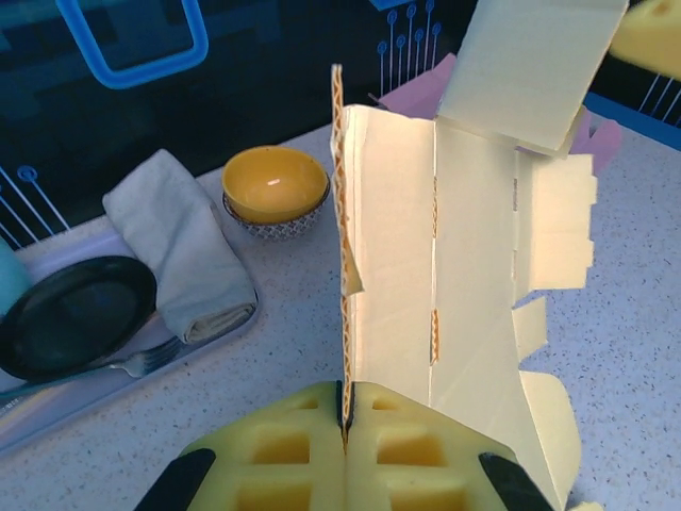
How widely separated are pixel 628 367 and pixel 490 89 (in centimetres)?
34.7

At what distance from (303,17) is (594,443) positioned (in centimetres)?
55.8

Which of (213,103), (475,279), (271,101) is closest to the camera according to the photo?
(475,279)

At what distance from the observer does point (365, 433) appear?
0.219ft

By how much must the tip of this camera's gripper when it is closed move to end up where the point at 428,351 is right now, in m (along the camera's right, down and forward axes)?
(0.029, -0.001, 0.048)

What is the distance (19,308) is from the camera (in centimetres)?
41.0

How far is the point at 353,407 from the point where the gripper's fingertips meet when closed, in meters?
0.017

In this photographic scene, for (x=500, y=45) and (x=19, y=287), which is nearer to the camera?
(x=500, y=45)

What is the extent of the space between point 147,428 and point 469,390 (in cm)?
28.8

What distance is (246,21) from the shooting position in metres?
0.496

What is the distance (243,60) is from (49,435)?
1.489ft

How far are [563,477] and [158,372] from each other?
33.0 cm

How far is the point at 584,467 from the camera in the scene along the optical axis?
0.308m

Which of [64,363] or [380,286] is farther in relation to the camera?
[64,363]

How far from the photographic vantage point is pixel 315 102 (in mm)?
620

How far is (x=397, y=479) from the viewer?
5.6 cm

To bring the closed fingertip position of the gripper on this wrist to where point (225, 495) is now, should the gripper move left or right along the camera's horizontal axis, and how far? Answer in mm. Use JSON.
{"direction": "left", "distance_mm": 16}

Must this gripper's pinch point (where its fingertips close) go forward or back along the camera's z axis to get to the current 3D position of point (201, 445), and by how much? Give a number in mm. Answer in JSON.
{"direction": "back", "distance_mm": 30}

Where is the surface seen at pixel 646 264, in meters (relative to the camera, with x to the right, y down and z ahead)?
(0.322, 0.010, 0.432)

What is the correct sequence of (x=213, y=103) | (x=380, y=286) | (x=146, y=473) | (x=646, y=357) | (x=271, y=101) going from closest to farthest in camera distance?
(x=380, y=286), (x=146, y=473), (x=646, y=357), (x=213, y=103), (x=271, y=101)

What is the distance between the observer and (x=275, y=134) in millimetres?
614

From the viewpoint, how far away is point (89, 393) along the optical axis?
1.204 feet

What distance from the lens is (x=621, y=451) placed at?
31.3 centimetres

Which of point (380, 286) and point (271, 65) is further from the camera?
point (271, 65)

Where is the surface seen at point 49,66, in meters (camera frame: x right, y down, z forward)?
(-0.296, -0.191, 0.416)

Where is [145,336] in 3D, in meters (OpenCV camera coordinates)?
(-0.189, 0.079, 0.398)

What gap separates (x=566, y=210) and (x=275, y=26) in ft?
1.394
